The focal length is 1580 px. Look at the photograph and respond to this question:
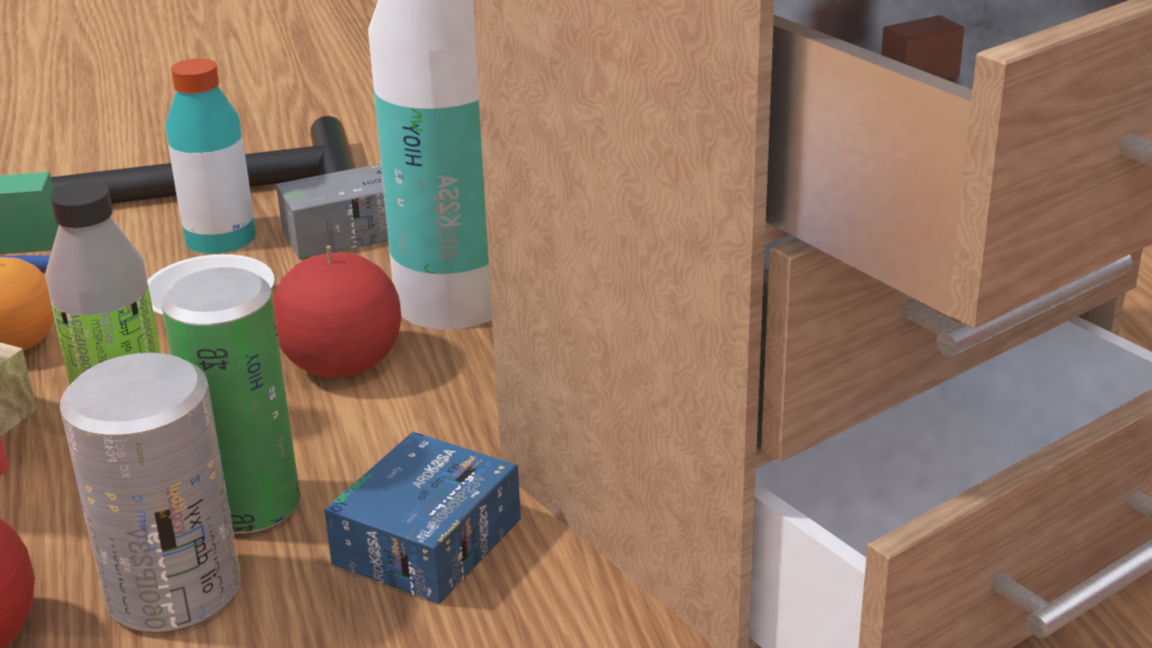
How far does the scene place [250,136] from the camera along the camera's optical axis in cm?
126.7

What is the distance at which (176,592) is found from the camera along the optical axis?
0.744 meters

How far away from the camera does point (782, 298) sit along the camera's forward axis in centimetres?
62.9

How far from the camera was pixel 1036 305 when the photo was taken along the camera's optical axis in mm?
672

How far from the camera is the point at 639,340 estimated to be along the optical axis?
27.84 inches

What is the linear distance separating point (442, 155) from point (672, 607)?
0.321m

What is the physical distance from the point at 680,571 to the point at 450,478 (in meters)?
0.132

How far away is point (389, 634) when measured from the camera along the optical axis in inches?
29.66

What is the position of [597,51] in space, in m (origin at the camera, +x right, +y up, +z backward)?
(0.009, 0.114, -0.661)

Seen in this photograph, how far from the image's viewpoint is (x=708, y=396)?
676mm

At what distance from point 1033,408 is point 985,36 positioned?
8.10 inches

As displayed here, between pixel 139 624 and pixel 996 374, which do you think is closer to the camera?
pixel 139 624

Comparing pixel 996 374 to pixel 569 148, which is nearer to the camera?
pixel 569 148

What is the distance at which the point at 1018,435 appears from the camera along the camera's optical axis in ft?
2.840

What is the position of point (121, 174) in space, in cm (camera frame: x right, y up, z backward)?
(-33.1, 10.9, -115.3)

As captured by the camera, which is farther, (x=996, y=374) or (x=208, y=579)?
(x=996, y=374)

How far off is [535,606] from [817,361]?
20.6cm
